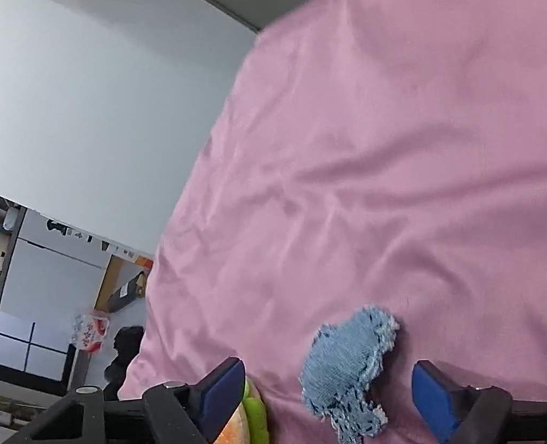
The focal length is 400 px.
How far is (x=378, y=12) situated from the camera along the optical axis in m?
0.260

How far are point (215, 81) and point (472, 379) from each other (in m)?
1.409

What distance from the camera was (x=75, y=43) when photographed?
111.0 centimetres

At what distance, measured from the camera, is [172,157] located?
1350 millimetres

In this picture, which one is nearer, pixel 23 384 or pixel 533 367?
pixel 533 367

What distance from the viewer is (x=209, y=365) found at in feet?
0.905

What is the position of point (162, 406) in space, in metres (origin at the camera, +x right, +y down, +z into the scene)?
(-0.026, 0.041, 0.082)

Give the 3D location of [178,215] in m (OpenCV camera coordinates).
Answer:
(-0.108, -0.009, 0.451)

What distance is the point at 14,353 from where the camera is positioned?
8.150ft

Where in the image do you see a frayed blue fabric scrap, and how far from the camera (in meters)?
(350, 374), 0.160 meters

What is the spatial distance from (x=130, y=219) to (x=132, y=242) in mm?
79

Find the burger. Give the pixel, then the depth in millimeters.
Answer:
(246, 428), 198 millimeters

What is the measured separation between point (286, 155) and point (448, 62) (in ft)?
0.446

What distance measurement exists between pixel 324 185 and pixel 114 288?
2397 millimetres

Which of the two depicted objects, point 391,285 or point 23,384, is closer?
point 391,285

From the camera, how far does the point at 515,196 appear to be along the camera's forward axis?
13.5 cm

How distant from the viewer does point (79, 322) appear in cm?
218.9

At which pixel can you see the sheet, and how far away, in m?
(504,157), 0.146 m

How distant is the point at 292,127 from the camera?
30.2cm

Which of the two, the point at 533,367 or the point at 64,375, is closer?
the point at 533,367
